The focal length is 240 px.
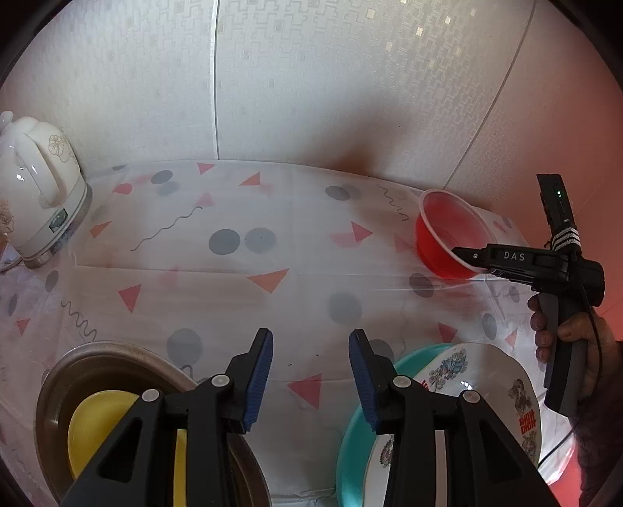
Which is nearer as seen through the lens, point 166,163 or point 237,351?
point 237,351

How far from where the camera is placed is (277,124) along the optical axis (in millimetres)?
263

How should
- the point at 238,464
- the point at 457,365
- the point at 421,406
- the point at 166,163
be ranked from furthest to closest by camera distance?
the point at 166,163 > the point at 457,365 > the point at 238,464 > the point at 421,406

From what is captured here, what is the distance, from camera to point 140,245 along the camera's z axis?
198 millimetres

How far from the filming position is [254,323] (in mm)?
182

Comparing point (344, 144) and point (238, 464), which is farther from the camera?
point (344, 144)

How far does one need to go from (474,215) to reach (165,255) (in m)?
0.36

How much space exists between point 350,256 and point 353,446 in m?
0.17

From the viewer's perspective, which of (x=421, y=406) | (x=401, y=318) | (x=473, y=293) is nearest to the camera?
(x=421, y=406)

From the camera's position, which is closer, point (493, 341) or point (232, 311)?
point (232, 311)

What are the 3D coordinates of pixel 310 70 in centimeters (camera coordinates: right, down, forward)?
(0.1, -23.2, 20.3)

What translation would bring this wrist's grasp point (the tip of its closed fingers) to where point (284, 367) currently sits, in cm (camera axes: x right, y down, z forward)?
(-1.8, 3.5, 3.7)

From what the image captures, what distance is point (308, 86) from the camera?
221 millimetres

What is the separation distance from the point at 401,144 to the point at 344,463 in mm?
383

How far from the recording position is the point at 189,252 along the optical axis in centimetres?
20.4

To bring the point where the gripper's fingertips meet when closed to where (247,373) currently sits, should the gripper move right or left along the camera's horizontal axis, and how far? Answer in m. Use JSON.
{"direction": "left", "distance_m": 0.023}

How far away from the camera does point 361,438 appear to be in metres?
0.14

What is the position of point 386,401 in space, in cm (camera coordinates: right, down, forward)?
(2.6, 4.4, 7.1)

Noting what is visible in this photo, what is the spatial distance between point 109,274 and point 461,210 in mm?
411

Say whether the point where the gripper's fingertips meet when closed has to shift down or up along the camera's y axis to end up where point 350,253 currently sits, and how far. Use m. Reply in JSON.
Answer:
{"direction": "up", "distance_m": 0.054}

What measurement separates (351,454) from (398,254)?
198mm

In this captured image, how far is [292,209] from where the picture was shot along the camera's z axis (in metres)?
0.25

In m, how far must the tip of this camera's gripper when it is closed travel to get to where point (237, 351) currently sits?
0.07

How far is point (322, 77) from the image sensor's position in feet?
0.70

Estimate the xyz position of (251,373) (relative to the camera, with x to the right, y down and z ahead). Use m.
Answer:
(-0.022, 0.038, 0.083)

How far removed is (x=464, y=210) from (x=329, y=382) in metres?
0.26

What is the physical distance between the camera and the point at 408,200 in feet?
1.00
